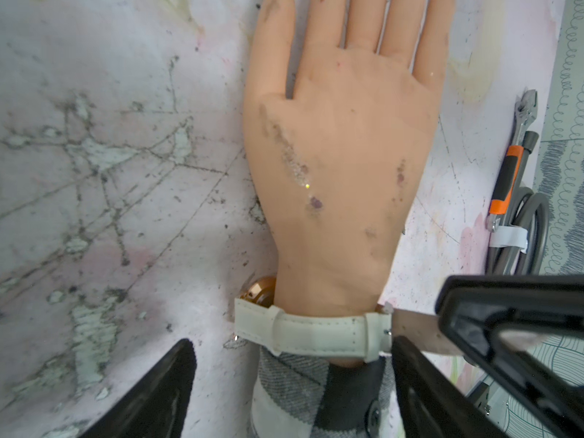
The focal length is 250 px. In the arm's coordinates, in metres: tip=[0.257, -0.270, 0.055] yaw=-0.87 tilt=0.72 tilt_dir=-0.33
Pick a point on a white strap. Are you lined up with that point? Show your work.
White strap: at (352, 336)
Spot straight below the gripper: (293, 352)
Offset right in the image ≈ 0.017 m
Offset up in the image ≈ 0.008 m
Image right, in the arm's axes = (cos(yaw), sin(yaw)) = (cos(-0.87), sin(-0.87)) = (0.645, -0.764)
Image up, in the arm's axes = (-sin(yaw), cos(yaw)) = (0.764, 0.645)
Move = offset right * image right + offset up * image up = 0.017 * (0.645, -0.764) + 0.008 * (0.764, 0.645) = (0.017, -0.008) m
Target = tip + move = (0.257, -0.270) + (0.017, -0.008) = (0.274, -0.278) m
Distance to move = sqrt(0.017^2 + (-0.008)^2) = 0.019 m
Lined up (within 0.02 m)? 0.019 < 0.02, so yes
